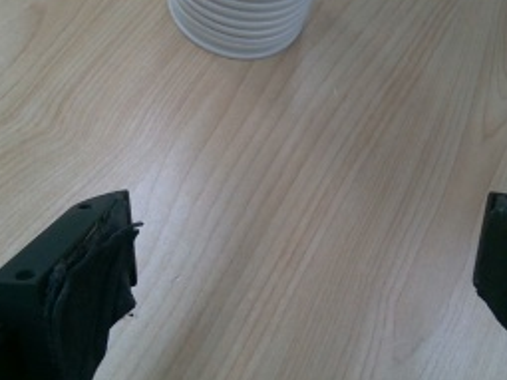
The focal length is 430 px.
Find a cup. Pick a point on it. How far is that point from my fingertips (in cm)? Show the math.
Where the fingertips would meet: pixel (299, 237), depth ≈ 11.4 cm
Cup: pixel (237, 8), depth ≈ 18.8 cm
Forward = object depth − fingertip depth = 18.8 − 11.4 = 7.4 cm
Right of the fingertips ≈ -2.0 cm
Down from the fingertips ≈ -9.5 cm
Straight-line distance = √(forward² + right² + down²) = √(7.4² + (-2.0)² + (-9.5)²) = 12.2 cm
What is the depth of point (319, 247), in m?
0.19
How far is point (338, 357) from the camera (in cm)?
17.2
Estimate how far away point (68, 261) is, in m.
0.07
